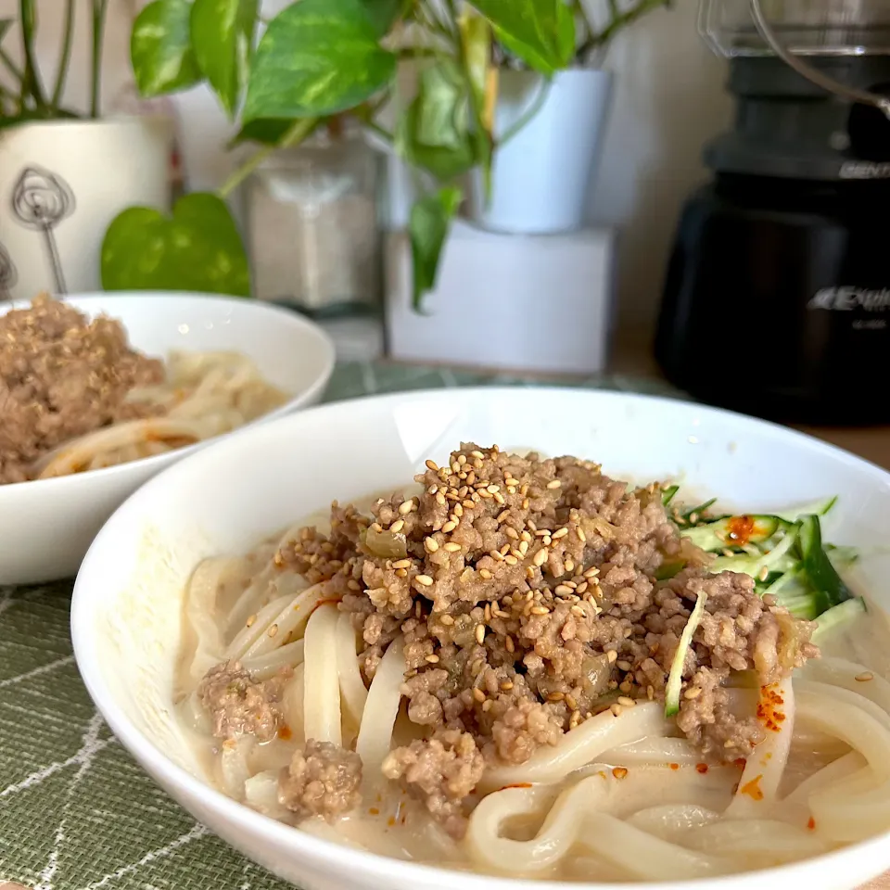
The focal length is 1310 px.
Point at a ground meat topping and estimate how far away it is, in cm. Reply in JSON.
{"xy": [540, 611], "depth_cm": 29.2}
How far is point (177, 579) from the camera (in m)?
0.34
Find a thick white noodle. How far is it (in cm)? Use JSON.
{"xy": [577, 832], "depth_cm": 28.0}
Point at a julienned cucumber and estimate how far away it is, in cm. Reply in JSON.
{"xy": [681, 658], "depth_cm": 29.7}
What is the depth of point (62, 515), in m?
0.33
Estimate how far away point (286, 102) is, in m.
0.42
